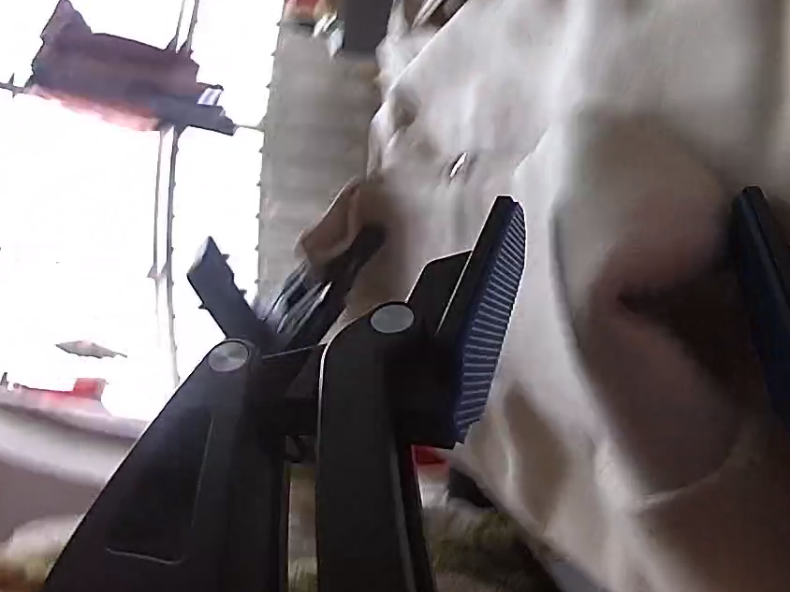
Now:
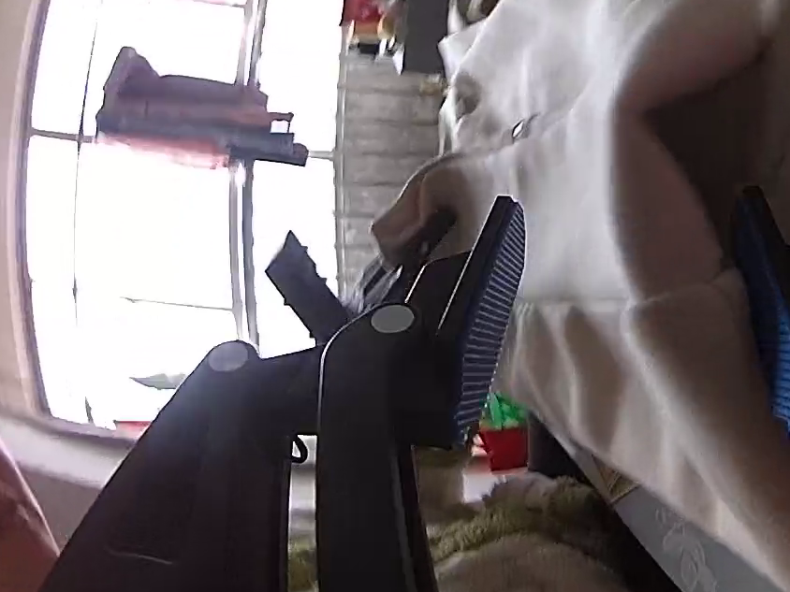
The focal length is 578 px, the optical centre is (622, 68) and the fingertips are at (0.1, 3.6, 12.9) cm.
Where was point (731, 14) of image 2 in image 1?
[735, 127]
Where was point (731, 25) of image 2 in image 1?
[732, 141]
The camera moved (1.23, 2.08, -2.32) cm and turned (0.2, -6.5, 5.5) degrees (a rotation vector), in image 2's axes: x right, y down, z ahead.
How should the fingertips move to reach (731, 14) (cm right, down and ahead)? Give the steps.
In image 1: (735, 127)
Lens distortion: small
Without the rotation = (735, 127) rotated by (-0.2, 6.5, -5.5) degrees = (810, 116)
Parallax in y = 116 − 14 = 102 px
Pixels from centre = 116 − 68 = 48 px
Depth = (focal length × move down − pixels from centre × move ahead) / parallax = (578 × 2.08 − 48 × (-2.32)) / 102 = (1202.24 − (-111.36)) / 102 = 1313.6 / 102 = 12.9 cm
Right of the camera = (x − centre x) × depth / focal length = (731 − 622) × 12.9 / 578 = 2.4 cm
Down from the camera = (y − centre y) × depth / focal length = (14 − 68) × 12.9 / 578 = -1.2 cm
Offset = (right, down, depth) − fingertips = (2.4, -1.2, 12.9) − (0.1, 3.6, 12.9) = (2.3, -4.8, 0.0) cm
Is that point where the fingertips would close? no
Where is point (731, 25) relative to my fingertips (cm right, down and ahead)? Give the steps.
In image 1: (732, 141)
Lens distortion: small
Without the rotation = (732, 141) rotated by (-0.2, 6.5, -5.5) degrees = (809, 131)
Parallax in y = 131 − 25 = 106 px
Pixels from centre = 131 − 68 = 63 px
Depth = (focal length × move down − pixels from centre × move ahead) / parallax = (578 × 2.08 − 63 × (-2.32)) / 106 = (1202.24 − (-146.16)) / 106 = 1348.4 / 106 = 12.7 cm
Right of the camera = (x − centre x) × depth / focal length = (731 − 622) × 12.7 / 578 = 2.4 cm
Down from the camera = (y − centre y) × depth / focal length = (25 − 68) × 12.7 / 578 = -0.9 cm
Offset = (right, down, depth) − fingertips = (2.4, -0.9, 12.7) − (0.1, 3.6, 12.9) = (2.3, -4.5, -0.2) cm
Is that point where the fingertips would close? no
